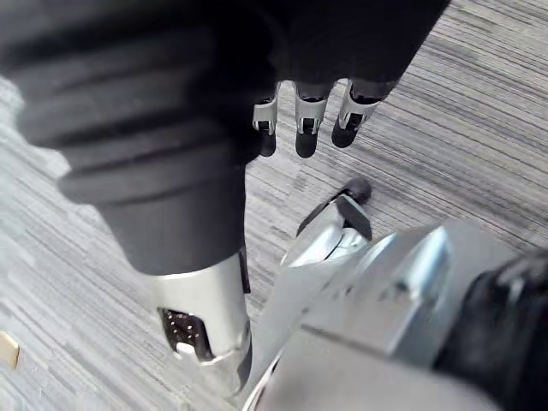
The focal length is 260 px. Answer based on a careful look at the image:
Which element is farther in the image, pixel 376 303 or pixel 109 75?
pixel 376 303

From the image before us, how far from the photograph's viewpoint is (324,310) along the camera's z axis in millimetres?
121

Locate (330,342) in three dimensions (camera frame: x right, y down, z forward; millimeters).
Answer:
(24, 49, 99)

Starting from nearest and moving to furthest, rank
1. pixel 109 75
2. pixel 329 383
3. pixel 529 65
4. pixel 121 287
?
1. pixel 109 75
2. pixel 329 383
3. pixel 529 65
4. pixel 121 287

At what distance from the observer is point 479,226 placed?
19.51 inches

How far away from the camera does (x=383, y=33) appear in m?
0.054

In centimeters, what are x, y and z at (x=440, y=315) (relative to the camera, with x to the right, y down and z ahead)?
(5.6, 3.3, 8.4)

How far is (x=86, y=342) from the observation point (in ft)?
2.646

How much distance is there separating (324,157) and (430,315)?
521 millimetres

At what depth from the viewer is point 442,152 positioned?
1.669 ft

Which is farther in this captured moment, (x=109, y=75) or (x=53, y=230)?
(x=53, y=230)

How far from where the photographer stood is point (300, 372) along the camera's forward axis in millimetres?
99

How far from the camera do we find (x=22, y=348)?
90.4 centimetres

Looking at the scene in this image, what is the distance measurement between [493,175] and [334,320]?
558mm

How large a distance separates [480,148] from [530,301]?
21.63 inches

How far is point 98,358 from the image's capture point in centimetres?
79.5

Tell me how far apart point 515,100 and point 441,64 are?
0.481 ft

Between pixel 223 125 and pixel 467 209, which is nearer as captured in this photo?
pixel 223 125

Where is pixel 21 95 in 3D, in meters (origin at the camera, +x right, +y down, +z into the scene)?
(-0.044, -0.022, 0.047)

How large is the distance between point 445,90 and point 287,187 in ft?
1.179

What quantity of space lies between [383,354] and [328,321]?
0.033 meters

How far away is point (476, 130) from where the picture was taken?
490 millimetres

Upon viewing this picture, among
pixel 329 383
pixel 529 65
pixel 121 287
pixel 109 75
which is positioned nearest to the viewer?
pixel 109 75
